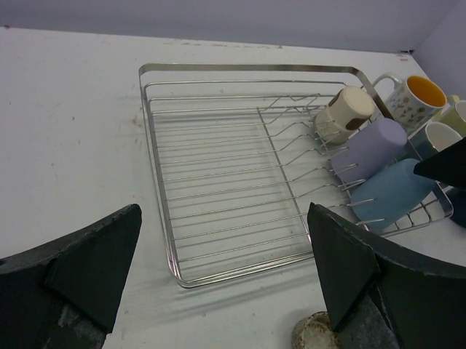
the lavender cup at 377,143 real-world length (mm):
121
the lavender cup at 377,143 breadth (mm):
65
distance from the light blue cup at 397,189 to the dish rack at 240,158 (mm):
245
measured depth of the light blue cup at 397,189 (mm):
390
